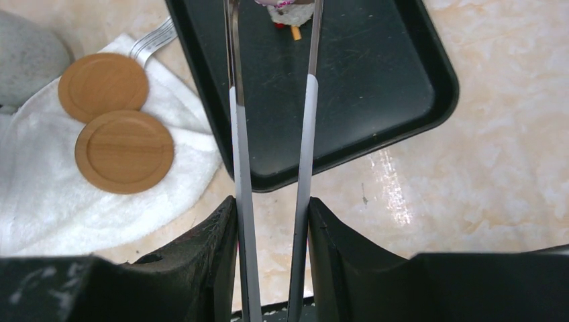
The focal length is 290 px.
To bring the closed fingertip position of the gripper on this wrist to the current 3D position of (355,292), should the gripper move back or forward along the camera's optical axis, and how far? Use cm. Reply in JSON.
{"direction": "back", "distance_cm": 9.1}

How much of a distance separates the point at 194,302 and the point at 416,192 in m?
0.280

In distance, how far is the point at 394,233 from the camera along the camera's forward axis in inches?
11.69

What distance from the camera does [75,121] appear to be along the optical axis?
30.5cm

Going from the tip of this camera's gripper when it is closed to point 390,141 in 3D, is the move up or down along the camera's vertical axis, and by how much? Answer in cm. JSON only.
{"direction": "up", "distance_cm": 4.1}

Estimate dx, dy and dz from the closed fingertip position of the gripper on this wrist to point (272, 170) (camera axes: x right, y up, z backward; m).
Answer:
(-0.010, 0.012, -0.165)

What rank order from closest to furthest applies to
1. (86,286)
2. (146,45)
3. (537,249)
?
(86,286)
(537,249)
(146,45)

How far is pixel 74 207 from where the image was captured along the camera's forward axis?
0.276 metres

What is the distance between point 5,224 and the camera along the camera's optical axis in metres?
0.253

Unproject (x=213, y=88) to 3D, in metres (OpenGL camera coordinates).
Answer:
(-0.079, 0.082, -0.322)

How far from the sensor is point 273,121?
12.46 inches

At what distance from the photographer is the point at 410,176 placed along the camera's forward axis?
11.69 inches

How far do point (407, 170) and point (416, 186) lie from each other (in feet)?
0.063

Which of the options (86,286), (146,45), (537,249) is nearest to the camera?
(86,286)

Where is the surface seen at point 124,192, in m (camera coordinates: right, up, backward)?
(-0.158, -0.029, -0.283)

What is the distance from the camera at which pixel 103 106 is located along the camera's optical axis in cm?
31.1

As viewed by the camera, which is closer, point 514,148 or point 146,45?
point 514,148

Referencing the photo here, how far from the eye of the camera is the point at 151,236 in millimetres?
331

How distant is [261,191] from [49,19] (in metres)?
0.348

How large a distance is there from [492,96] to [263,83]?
0.236 m

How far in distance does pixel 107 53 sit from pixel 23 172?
15.3 centimetres

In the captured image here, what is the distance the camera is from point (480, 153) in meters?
0.289

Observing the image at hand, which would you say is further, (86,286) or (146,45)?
(146,45)

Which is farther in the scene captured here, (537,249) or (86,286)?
(537,249)

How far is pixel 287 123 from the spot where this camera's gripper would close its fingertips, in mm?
177

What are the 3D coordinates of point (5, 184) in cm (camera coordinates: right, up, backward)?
(-25.3, -2.0, -26.0)

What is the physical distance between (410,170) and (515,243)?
122mm
